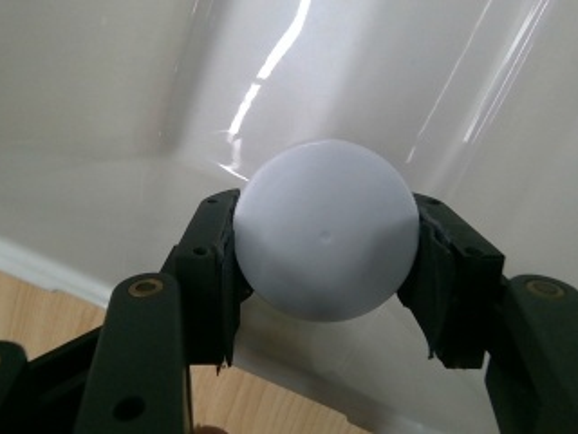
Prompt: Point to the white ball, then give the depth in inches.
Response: [327, 239], 4 inches

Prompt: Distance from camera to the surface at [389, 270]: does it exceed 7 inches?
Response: no

